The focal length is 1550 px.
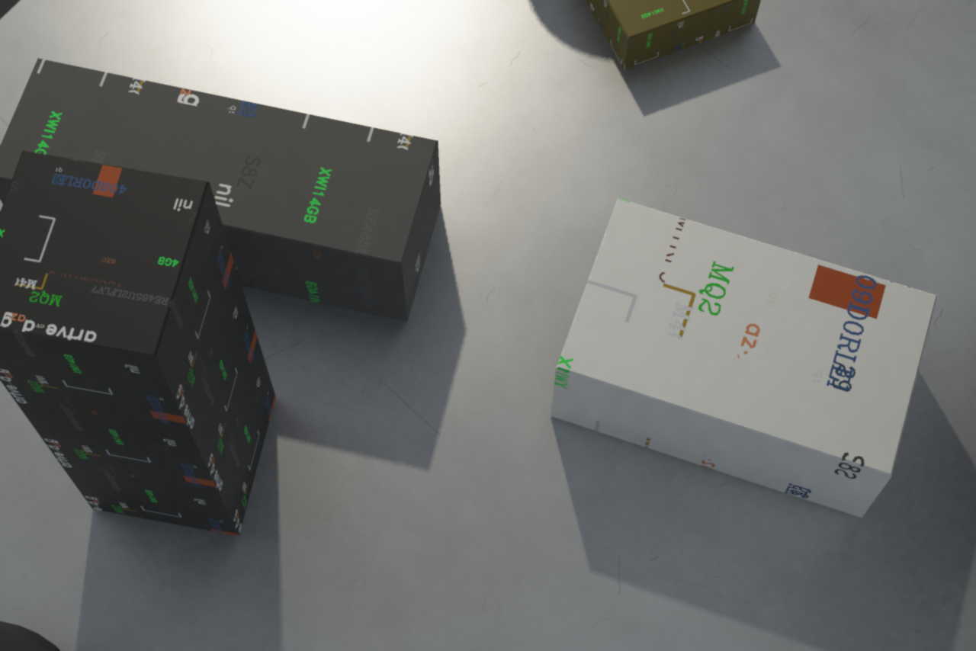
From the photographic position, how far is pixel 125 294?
547mm

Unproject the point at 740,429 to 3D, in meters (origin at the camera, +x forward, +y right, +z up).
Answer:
(0.689, 0.112, -0.046)

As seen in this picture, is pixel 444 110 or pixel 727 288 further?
pixel 444 110

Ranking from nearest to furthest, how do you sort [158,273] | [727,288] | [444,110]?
[158,273] → [727,288] → [444,110]

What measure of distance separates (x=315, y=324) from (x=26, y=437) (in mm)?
149

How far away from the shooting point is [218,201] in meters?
0.728

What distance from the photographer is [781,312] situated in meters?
0.710

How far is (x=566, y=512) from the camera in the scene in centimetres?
73.2

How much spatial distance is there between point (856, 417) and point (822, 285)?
0.066 metres

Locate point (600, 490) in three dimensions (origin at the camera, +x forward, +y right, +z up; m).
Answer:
(0.736, 0.053, -0.078)

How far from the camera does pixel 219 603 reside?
0.712 meters

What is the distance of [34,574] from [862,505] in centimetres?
38.5

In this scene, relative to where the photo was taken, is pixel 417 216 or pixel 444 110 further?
pixel 444 110

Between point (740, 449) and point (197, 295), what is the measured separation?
26.7 cm

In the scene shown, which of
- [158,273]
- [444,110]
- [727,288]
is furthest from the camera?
[444,110]

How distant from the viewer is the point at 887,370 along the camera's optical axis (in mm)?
698

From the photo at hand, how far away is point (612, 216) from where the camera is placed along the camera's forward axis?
731 mm

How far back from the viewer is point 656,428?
720 millimetres

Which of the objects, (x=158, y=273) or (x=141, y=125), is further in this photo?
(x=141, y=125)

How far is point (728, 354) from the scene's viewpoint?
701mm

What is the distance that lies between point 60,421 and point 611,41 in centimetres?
37.5

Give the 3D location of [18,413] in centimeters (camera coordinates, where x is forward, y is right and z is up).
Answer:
(75.1, -22.8, -4.3)

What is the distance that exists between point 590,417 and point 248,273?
18.3 centimetres
